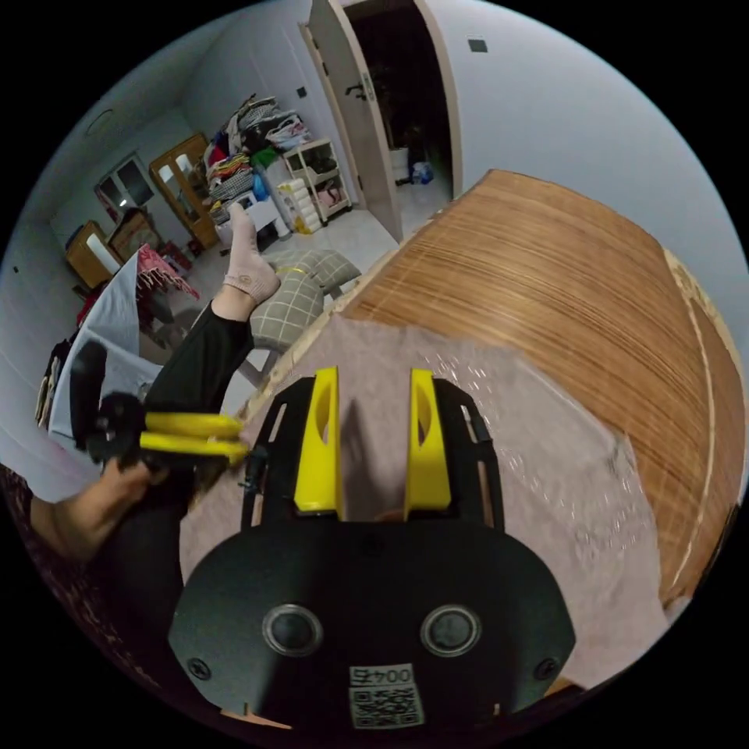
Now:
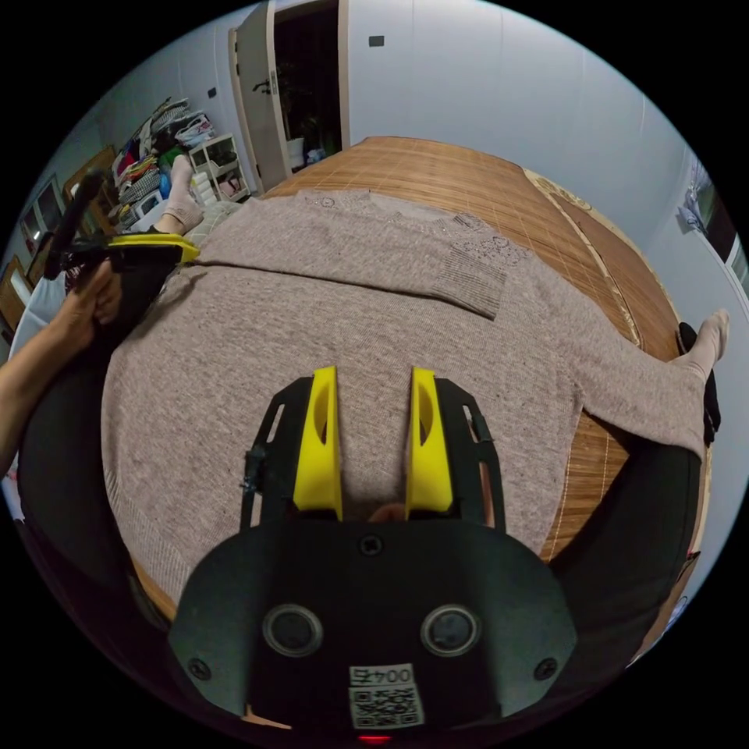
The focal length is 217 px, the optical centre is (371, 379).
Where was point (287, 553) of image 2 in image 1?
on the gripper
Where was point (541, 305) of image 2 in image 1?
out of view
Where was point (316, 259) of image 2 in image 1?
hidden
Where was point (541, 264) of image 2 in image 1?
out of view
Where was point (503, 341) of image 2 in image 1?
out of view
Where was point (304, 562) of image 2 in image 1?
on the gripper
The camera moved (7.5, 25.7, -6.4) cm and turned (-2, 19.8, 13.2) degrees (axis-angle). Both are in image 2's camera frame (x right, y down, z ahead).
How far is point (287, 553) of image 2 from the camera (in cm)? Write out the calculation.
Match in image 1: it moves with the camera, so can't triangulate
Depth ≈ 4.2 cm
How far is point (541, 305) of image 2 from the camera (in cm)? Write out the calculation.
Match in image 1: out of view, so can't triangulate
Depth ≈ 20.0 cm
